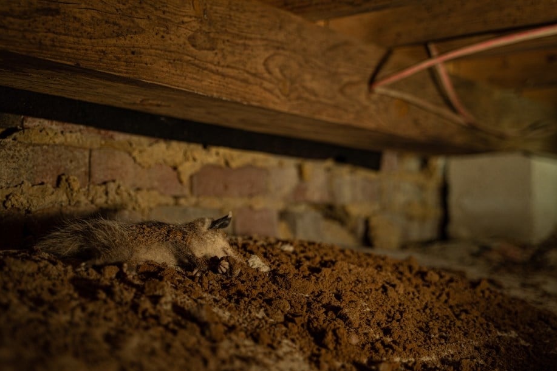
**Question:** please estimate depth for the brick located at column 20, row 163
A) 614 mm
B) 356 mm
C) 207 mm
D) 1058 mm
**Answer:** D

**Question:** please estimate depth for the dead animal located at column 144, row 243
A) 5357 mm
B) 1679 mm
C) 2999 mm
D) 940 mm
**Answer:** D

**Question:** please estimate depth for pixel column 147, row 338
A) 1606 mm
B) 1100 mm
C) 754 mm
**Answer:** C

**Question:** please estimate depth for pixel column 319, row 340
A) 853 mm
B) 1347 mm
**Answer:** A

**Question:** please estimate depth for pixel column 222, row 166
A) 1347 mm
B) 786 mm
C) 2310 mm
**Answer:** A

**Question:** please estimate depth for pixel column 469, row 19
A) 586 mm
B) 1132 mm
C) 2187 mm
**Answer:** B

